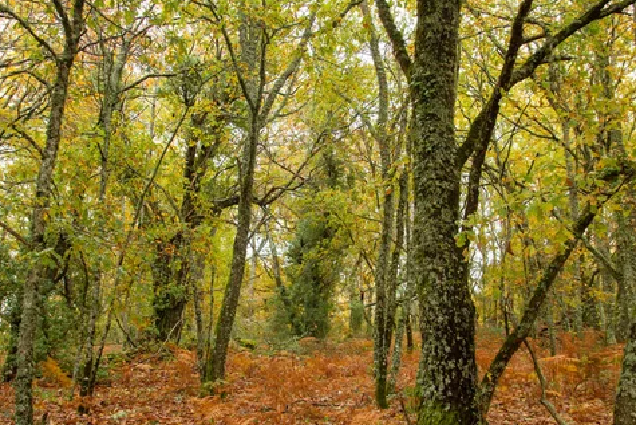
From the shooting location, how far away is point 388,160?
7.86 meters

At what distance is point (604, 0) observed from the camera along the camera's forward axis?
13.7ft

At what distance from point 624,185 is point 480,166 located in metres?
1.31

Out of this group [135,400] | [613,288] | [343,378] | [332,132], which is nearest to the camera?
[135,400]

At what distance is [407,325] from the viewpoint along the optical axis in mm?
11815

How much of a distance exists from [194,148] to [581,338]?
488 inches

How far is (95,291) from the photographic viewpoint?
24.1 ft

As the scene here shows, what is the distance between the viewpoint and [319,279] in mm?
16154

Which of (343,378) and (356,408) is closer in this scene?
(356,408)

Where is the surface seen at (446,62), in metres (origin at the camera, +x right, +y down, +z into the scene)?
(1.36, -1.58, 4.64)

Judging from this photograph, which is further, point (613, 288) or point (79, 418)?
point (613, 288)

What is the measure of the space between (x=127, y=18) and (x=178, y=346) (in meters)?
8.64

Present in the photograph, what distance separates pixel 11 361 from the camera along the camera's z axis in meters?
8.91

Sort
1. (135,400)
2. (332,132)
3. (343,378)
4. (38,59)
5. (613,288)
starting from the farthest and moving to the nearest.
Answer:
(613,288), (332,132), (343,378), (135,400), (38,59)

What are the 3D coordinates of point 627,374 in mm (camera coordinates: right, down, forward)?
(2851, 1494, 3896)

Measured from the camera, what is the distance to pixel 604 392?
6377mm

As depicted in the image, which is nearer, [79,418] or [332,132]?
[79,418]

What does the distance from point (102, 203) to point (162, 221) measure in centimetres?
175

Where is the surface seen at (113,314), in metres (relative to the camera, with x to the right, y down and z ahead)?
(-3.77, 1.88, 8.00)

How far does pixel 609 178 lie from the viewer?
14.6ft

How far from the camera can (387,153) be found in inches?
305

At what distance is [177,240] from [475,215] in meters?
8.15

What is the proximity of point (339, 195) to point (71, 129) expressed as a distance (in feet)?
24.3
